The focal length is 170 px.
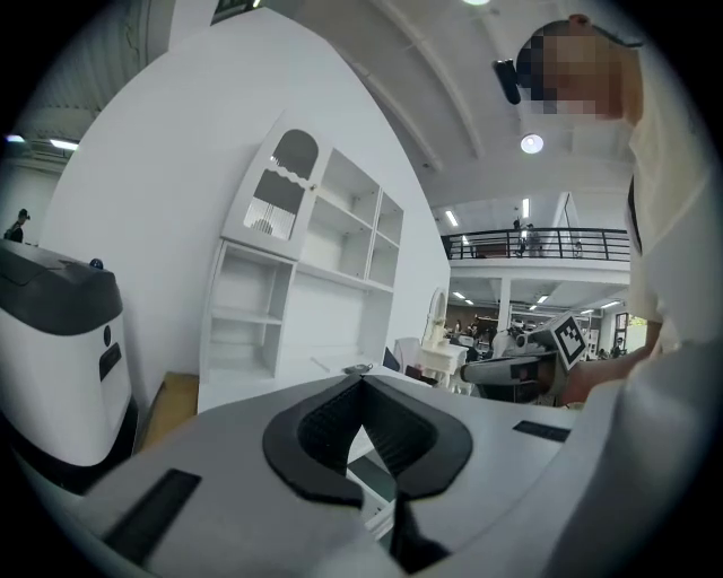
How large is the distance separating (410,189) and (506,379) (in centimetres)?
208.0

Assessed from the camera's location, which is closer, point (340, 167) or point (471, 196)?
point (340, 167)

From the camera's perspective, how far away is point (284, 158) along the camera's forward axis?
1.875ft

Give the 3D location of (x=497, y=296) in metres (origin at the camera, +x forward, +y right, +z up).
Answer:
(5.020, 4.779, -0.242)

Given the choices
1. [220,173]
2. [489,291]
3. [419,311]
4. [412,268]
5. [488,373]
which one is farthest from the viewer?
[489,291]

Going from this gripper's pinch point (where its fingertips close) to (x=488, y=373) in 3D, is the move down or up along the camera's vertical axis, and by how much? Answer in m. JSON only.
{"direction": "down", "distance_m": 0.058}

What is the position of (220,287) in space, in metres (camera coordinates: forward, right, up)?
(0.656, -0.644, 0.010)

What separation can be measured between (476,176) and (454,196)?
0.94 meters

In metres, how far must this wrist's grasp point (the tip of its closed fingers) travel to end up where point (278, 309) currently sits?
0.69

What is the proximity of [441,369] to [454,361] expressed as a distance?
0.20m

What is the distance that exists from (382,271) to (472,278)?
3966 millimetres

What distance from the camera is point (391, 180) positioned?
4.897 ft

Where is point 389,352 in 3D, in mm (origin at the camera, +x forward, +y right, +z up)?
(1515, 263, -590)

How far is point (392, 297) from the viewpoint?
1.15 metres

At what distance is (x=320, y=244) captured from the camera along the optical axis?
101.5 centimetres

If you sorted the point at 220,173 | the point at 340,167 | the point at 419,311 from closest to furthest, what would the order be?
the point at 220,173, the point at 340,167, the point at 419,311

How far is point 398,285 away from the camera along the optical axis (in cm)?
161.2

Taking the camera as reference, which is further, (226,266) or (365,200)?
(365,200)

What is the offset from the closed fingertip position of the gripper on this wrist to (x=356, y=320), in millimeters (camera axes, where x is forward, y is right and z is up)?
(1146, -41, -176)

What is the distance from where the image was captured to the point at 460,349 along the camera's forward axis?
205.4cm

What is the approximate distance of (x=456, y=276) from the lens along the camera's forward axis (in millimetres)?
4257

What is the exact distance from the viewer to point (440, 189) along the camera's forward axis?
190.90 inches

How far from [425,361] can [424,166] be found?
5.70m

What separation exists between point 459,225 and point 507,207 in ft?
5.79

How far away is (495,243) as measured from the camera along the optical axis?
3939 mm

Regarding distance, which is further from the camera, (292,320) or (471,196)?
(471,196)

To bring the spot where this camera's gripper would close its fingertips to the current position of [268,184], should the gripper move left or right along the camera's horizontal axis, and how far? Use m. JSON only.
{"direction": "left", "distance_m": 0.363}
